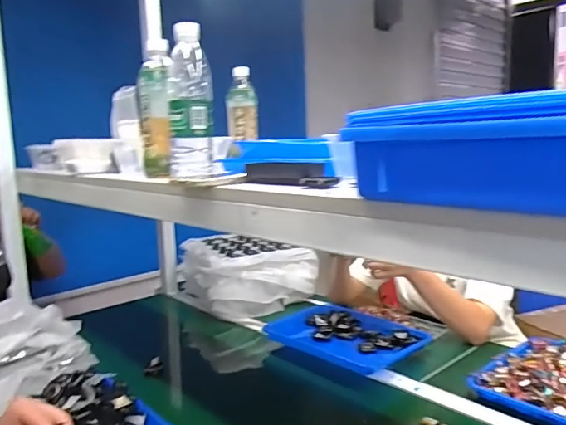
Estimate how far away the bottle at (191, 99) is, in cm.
70.9
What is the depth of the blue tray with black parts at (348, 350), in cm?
114.0
